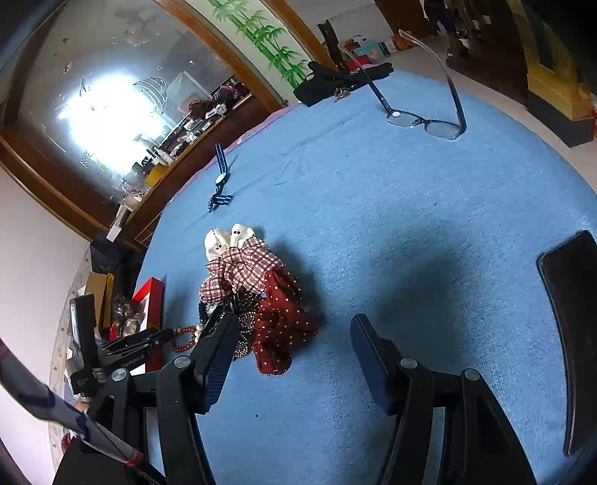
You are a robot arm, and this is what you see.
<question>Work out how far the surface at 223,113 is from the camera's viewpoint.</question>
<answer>Approx. 633 millimeters.</answer>
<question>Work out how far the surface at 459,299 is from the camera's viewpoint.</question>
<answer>Approx. 133 millimeters.</answer>
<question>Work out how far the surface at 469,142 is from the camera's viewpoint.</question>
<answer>Approx. 179 millimeters.</answer>
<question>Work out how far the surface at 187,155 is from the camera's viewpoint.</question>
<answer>Approx. 768 millimeters.</answer>
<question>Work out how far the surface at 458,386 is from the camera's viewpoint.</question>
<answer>Approx. 58 millimeters.</answer>
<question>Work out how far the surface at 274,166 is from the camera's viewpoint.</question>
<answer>Approx. 401 millimeters.</answer>
